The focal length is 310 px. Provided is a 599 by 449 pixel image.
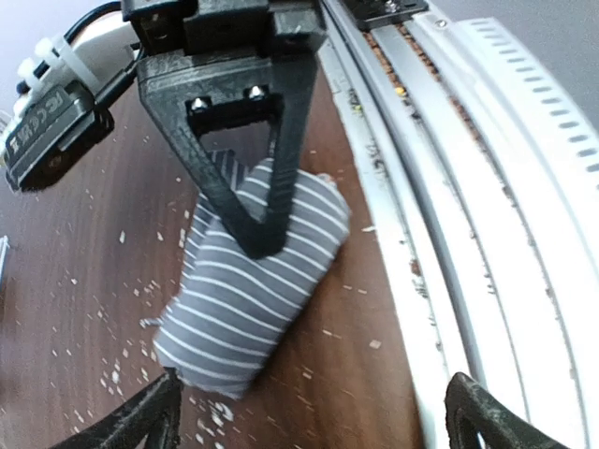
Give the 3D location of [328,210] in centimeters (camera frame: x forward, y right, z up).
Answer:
(13.6, 0.9, 1.0)

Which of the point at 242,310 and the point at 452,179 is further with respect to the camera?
the point at 452,179

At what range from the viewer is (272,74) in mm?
106

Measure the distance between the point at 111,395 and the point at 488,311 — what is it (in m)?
0.231

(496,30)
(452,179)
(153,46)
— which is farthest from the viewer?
(496,30)

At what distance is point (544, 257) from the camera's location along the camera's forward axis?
125 mm

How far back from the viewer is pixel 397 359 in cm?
13.2

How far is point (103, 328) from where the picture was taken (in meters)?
0.188

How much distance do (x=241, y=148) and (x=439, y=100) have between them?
0.454 feet

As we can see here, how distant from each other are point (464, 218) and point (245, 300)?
11.5cm

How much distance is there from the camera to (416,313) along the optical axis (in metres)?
0.142

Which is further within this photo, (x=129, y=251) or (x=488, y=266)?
(x=129, y=251)

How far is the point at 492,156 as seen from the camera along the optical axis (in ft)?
0.511

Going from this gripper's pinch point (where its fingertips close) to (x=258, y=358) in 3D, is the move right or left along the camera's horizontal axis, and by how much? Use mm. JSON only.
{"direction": "left", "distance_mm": 22}

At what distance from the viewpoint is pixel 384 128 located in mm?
192

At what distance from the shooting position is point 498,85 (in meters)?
0.170

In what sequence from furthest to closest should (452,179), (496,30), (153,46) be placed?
(496,30) > (452,179) > (153,46)

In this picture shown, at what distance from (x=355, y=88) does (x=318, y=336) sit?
17.0cm

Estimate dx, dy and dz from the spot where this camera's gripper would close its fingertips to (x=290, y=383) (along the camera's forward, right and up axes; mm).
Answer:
(47, -9, -21)

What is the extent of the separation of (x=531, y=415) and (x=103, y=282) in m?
0.282

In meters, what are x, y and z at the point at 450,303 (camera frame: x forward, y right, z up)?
(0.141, 0.070, -0.034)

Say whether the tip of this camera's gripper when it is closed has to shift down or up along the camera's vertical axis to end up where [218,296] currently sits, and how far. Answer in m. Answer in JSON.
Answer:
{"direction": "up", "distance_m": 0.028}

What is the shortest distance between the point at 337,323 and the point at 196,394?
0.291 feet

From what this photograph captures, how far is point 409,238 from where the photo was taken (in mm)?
160

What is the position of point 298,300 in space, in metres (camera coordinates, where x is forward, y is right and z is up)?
(0.133, -0.004, -0.029)

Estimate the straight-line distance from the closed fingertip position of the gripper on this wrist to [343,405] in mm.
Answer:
48

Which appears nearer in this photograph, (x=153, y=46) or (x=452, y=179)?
(x=153, y=46)
